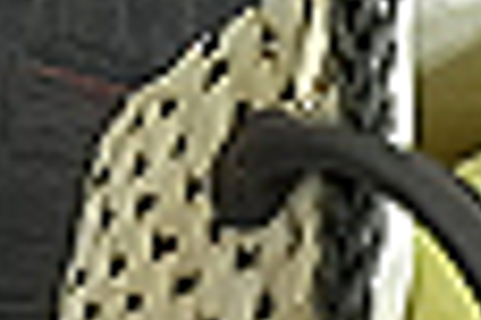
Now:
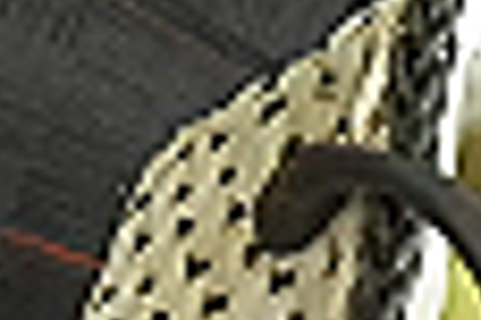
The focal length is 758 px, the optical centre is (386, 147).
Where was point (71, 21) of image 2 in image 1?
out of view
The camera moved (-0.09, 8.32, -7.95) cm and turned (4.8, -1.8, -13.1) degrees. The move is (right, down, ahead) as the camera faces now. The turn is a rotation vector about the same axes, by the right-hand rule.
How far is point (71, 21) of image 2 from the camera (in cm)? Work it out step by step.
Same point in image 1: out of view, so can't triangulate
Depth by eye ≈ 84.2 cm
